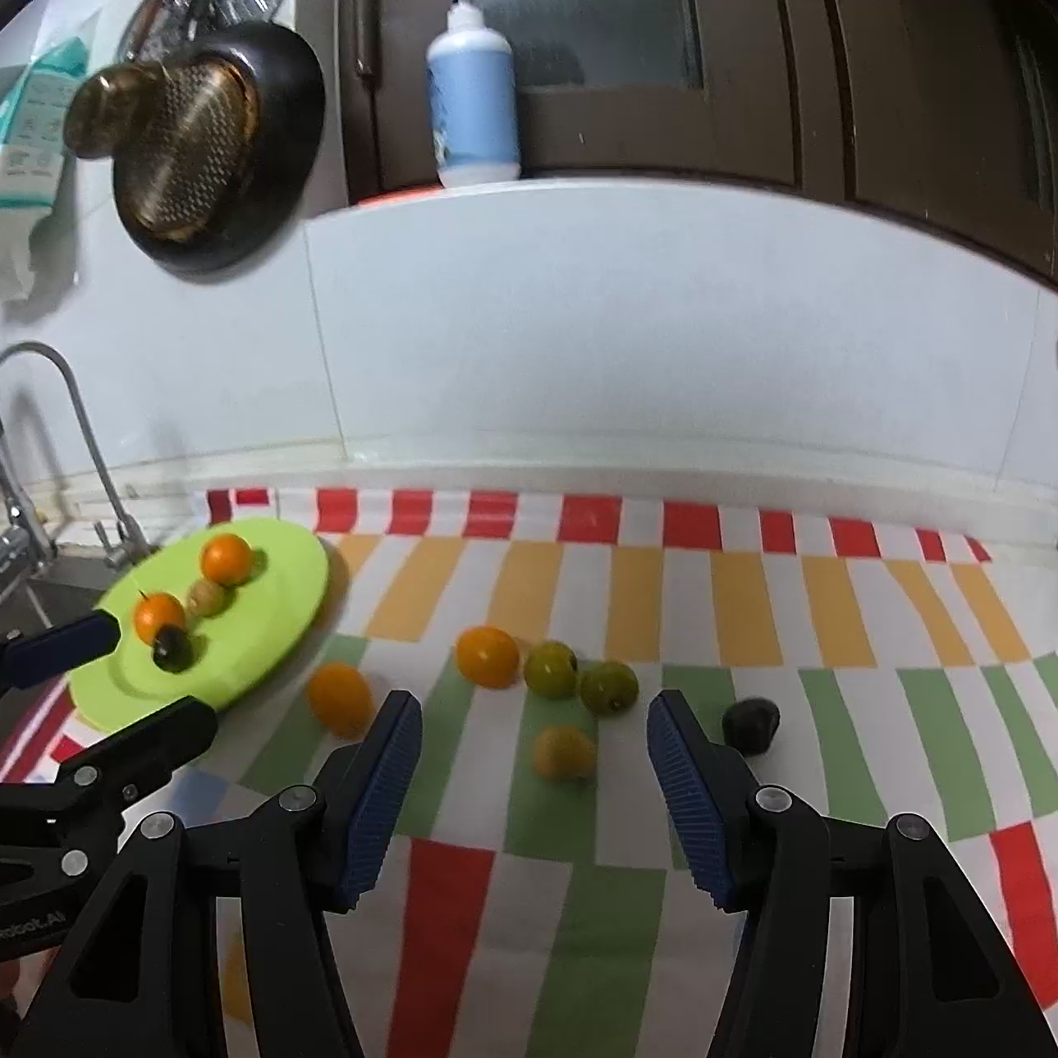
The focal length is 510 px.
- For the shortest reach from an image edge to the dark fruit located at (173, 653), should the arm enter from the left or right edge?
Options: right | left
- left
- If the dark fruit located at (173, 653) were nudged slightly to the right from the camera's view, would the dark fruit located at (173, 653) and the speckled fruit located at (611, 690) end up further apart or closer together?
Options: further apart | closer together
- closer together
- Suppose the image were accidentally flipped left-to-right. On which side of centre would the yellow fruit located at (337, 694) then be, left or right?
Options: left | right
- right
